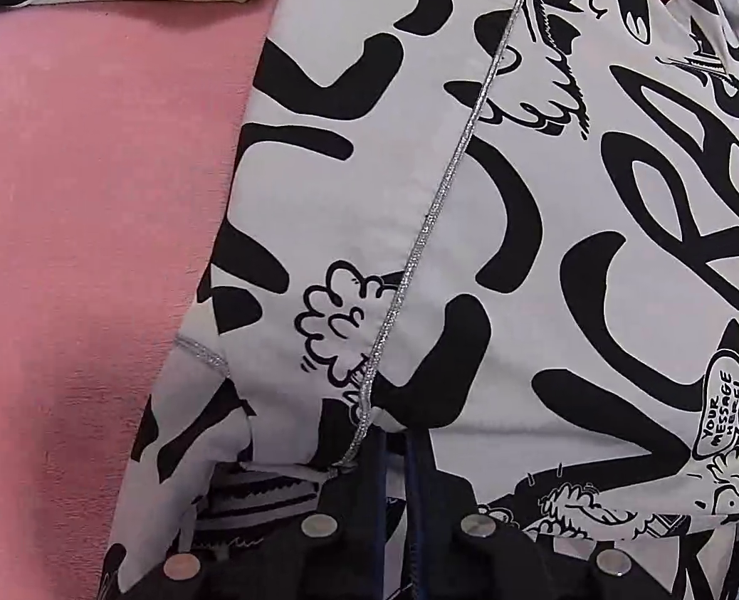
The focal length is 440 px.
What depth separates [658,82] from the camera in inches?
6.22

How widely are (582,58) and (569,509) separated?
0.18 m

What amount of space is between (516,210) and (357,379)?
7.4 cm

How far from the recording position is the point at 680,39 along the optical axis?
0.18 m

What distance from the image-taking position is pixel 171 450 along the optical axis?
0.10 m

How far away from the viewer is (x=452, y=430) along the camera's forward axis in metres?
0.12

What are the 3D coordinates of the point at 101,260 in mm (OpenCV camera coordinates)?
(-88, -14, 124)

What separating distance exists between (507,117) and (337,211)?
72 millimetres

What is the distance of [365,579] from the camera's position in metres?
0.07

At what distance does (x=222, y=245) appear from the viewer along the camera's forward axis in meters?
0.13

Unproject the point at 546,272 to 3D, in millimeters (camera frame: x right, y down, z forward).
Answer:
(57, -10, 134)

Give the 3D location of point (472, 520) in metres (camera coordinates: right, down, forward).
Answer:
(0.020, 0.042, 0.075)

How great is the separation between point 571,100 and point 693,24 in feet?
0.56

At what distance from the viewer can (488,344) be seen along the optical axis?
0.413 ft

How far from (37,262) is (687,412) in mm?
243

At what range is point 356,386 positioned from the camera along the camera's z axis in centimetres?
12.0

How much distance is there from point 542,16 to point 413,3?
2.37 inches

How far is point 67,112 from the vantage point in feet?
0.43
